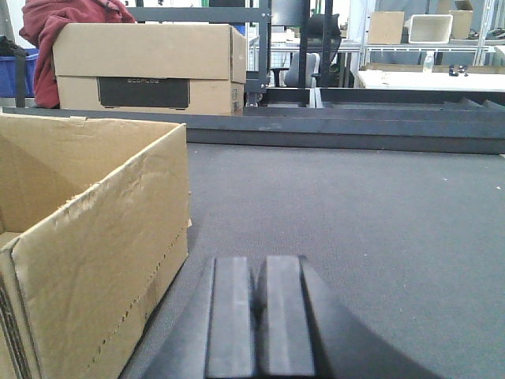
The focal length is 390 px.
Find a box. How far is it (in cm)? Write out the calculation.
Pixel: (139, 67)
Endpoints: (55, 67), (245, 69)
Apparent size = √((245 − 55)² + (69 − 67)²) = 190 px
Physical size ≈ 48.3 cm
Distance from the camera = focal length × physical size ÷ apparent size = 390 × 48.3 ÷ 190 = 99.1 cm
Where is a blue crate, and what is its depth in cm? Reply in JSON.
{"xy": [8, 62], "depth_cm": 136.6}
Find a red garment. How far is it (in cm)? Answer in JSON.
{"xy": [44, 16], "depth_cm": 96.3}
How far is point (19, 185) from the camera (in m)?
0.549
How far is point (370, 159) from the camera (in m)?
0.885
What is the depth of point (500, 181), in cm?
78.2
